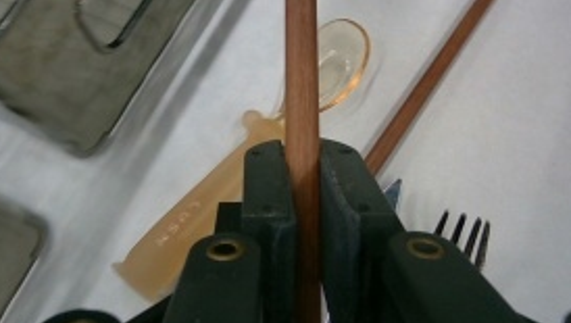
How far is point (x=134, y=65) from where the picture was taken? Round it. 18 cm
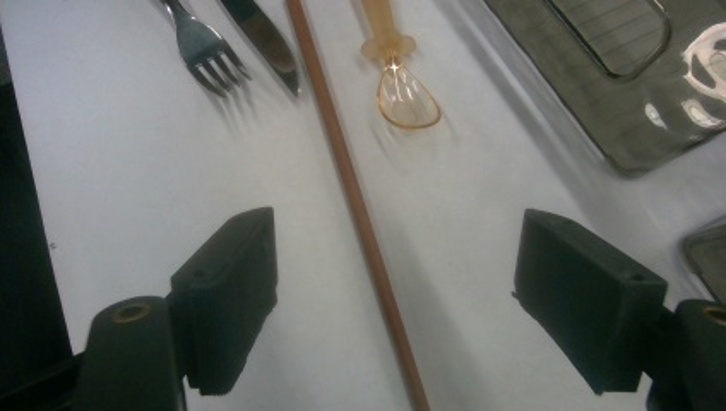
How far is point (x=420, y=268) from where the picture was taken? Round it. 16 cm
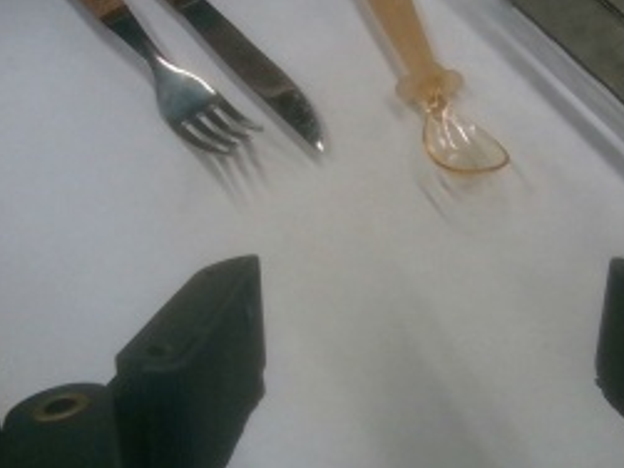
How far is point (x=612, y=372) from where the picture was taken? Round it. 9 cm
